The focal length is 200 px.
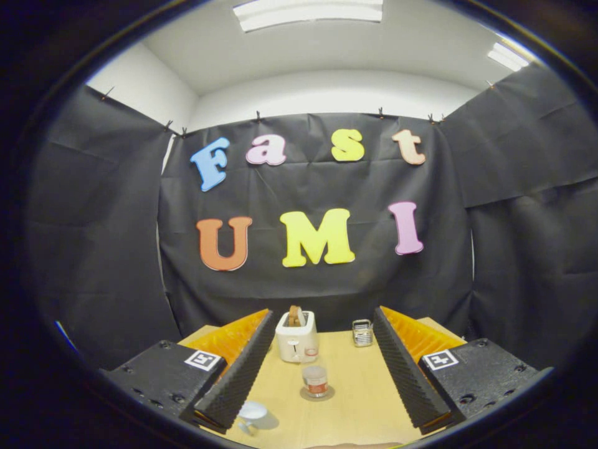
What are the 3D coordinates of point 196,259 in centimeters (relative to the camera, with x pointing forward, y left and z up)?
(99.1, 55.9, -20.8)

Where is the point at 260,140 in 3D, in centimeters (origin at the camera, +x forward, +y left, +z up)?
(108.7, 23.5, 55.8)

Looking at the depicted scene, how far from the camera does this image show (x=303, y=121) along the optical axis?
1078 millimetres

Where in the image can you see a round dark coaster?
(328, 394)

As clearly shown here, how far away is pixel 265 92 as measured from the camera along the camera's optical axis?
4.111 feet

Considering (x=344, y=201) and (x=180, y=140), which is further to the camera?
(x=180, y=140)

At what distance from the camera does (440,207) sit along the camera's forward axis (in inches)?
35.32

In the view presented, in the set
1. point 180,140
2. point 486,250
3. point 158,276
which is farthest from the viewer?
point 180,140

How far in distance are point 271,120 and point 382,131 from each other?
26.60 inches

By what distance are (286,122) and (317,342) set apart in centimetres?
129.3

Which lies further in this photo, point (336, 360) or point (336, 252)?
point (336, 252)

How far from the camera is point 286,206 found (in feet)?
3.249

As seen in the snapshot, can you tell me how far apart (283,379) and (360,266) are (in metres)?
0.643

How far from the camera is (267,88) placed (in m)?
1.262

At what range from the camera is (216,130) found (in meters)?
1.158

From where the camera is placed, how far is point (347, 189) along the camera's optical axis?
973 mm

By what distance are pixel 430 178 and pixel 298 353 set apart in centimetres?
111.5

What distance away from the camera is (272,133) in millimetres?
1096
